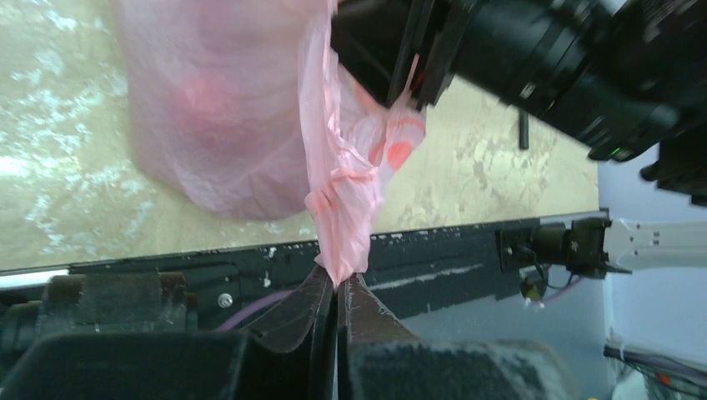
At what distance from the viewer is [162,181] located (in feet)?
1.07

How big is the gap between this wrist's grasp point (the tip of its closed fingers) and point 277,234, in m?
0.25

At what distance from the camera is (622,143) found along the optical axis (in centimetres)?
17.6

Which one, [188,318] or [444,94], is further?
[444,94]

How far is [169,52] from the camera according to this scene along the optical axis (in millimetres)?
319

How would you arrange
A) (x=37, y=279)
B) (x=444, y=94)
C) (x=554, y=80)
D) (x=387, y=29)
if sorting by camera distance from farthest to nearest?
1. (x=444, y=94)
2. (x=37, y=279)
3. (x=387, y=29)
4. (x=554, y=80)

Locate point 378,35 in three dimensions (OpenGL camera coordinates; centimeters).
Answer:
(1.2, 10.0, -21.2)

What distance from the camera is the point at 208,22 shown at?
12.59 inches

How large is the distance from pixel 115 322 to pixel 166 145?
0.602ft

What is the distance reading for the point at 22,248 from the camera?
0.27m

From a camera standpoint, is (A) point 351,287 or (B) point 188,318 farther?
(B) point 188,318

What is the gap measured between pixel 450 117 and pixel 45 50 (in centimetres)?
46.1

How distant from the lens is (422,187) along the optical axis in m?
0.50

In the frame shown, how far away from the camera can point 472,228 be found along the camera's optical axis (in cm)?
55.0

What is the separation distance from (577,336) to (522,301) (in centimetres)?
20.8

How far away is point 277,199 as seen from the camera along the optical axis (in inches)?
14.33

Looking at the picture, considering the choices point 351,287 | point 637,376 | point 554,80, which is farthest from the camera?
point 637,376

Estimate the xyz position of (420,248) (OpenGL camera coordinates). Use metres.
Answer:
(0.084, -0.062, -0.490)

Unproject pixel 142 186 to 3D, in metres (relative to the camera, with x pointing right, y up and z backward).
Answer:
(-0.193, 0.015, -0.316)

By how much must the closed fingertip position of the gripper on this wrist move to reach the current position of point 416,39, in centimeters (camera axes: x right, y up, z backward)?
(3.8, 10.9, -3.7)

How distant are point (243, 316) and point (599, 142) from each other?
0.33 m

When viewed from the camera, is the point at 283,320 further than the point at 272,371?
Yes

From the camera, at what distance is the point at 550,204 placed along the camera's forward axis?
678mm

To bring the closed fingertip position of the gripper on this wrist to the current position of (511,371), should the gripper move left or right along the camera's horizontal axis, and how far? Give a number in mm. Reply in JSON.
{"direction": "right", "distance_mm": 21}

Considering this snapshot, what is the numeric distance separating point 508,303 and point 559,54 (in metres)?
0.50

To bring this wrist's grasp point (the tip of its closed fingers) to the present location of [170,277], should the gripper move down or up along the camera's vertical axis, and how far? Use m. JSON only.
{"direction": "down", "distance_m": 0.023}

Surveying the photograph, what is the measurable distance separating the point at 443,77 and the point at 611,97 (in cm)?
8.0
